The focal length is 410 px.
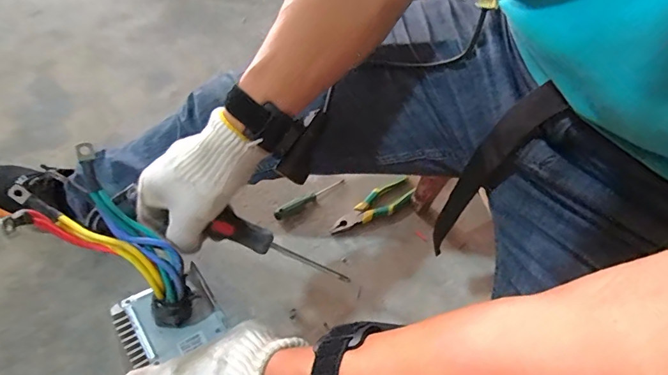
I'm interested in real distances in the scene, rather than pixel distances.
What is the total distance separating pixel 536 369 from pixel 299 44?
10.52 inches

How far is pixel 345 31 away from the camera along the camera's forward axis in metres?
0.326

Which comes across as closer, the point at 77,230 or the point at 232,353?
the point at 232,353

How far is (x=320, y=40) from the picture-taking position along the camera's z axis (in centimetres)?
32.5

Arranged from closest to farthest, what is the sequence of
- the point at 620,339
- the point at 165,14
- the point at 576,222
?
the point at 620,339
the point at 576,222
the point at 165,14

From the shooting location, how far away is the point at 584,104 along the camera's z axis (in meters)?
0.259

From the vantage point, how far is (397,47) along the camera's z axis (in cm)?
39.9

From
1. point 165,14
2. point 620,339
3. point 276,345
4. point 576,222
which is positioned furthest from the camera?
point 165,14

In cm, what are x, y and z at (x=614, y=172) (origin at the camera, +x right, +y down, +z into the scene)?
(19.9, -1.1, 29.6)

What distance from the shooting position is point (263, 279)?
2.519 ft

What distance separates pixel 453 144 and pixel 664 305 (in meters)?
0.285

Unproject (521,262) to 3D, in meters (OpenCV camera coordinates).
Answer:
(0.165, 0.066, 0.366)

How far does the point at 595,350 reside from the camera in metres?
0.146

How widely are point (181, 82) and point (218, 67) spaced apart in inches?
3.86

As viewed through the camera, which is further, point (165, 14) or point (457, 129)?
point (165, 14)

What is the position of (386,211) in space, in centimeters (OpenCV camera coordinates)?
(10.3, 4.7, 81.7)

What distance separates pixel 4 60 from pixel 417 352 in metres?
1.281

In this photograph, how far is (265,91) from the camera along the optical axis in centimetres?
33.6

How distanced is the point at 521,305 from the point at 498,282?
0.213 metres

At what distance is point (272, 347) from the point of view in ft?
0.925

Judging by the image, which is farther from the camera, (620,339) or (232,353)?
(232,353)

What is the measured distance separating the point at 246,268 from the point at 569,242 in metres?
0.585

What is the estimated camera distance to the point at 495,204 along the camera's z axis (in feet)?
1.276
